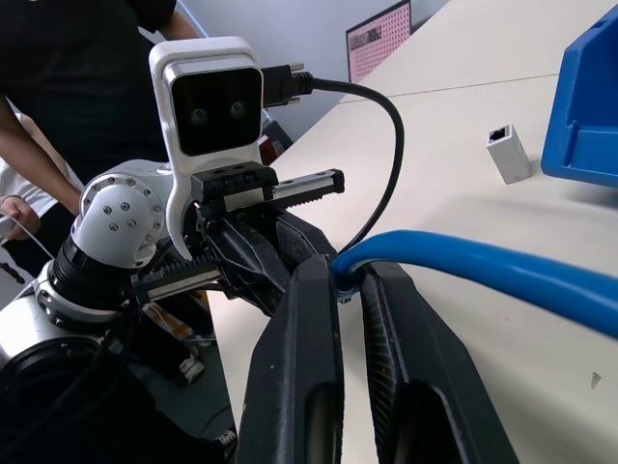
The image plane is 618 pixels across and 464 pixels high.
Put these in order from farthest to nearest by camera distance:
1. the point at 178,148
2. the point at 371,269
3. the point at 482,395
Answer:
1. the point at 178,148
2. the point at 371,269
3. the point at 482,395

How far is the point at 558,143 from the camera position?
0.199m

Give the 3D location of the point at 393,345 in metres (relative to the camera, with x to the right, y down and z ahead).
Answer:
(0.015, 0.019, 0.065)

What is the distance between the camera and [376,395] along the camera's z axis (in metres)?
0.070

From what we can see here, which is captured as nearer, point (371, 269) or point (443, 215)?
point (371, 269)

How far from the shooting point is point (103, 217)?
0.761 feet

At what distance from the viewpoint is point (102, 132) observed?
0.887 m

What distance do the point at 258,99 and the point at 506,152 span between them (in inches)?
6.70

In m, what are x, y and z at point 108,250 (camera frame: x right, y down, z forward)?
(-0.127, 0.012, 0.245)

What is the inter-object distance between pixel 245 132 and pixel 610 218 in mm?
195

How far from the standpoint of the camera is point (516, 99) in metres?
0.331

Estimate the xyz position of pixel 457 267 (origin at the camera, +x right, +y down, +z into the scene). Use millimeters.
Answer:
(24, 5, 60)

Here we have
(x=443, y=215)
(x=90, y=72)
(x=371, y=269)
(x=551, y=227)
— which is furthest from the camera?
(x=90, y=72)

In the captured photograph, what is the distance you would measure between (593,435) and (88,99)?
1022 mm

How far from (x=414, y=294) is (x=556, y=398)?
0.127m

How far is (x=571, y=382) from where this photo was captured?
155 millimetres

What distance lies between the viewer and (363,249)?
0.080m

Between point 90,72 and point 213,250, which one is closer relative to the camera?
point 213,250

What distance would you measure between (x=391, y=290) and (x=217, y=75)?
0.115 m

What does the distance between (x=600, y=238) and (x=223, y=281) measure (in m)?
0.193

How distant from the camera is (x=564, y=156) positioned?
0.194 m

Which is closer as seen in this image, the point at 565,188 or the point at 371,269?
the point at 371,269

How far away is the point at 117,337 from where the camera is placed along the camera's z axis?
0.949ft
